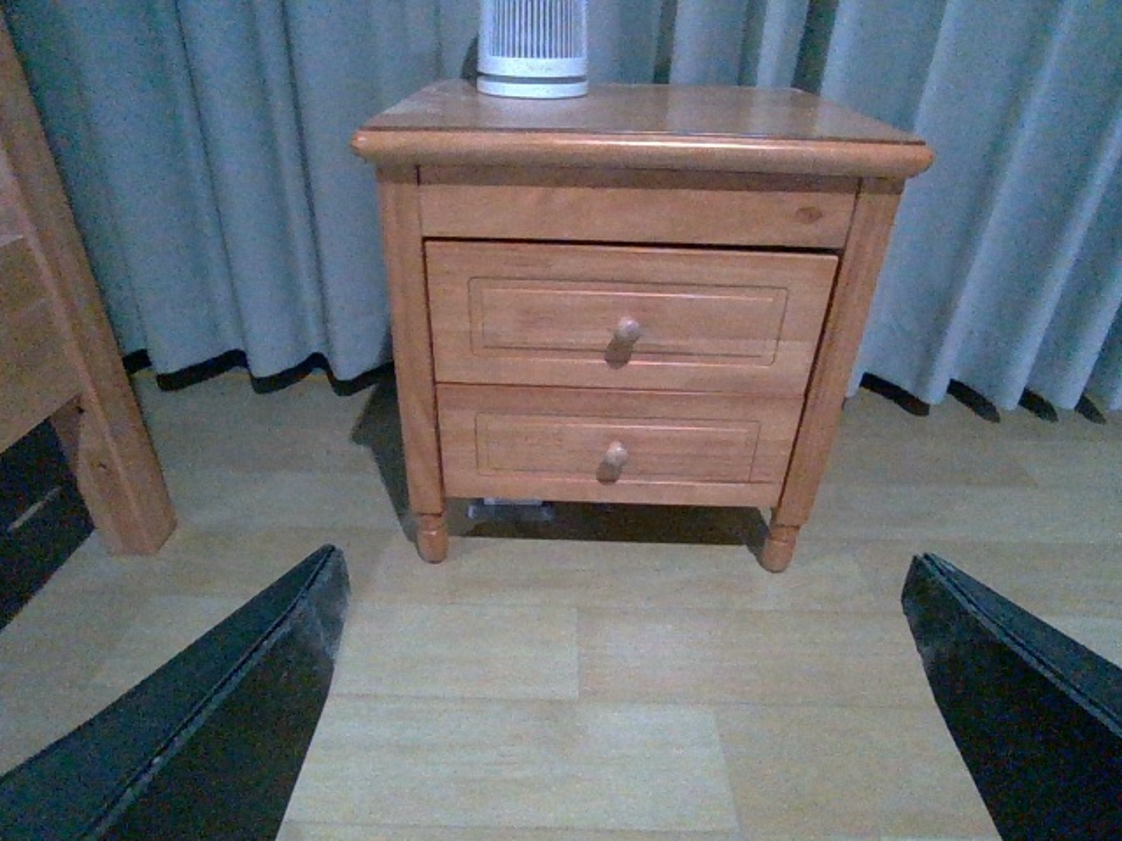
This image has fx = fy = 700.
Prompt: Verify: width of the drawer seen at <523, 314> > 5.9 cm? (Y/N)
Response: Y

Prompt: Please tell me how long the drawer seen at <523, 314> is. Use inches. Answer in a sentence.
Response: Along its longest axis, the drawer seen at <523, 314> measures 14.1 in.

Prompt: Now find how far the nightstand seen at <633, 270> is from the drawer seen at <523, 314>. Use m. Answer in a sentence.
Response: The segment joining the drawer seen at <523, 314> and the nightstand seen at <633, 270> has a length of 0.107 m.

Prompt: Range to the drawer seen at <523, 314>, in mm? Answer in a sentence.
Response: Along the camera's viewing axis, the drawer seen at <523, 314> is 637 mm out.

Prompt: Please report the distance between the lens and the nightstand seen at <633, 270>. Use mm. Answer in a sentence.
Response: Relative to the camera, the nightstand seen at <633, 270> sits at a depth of 614 mm.

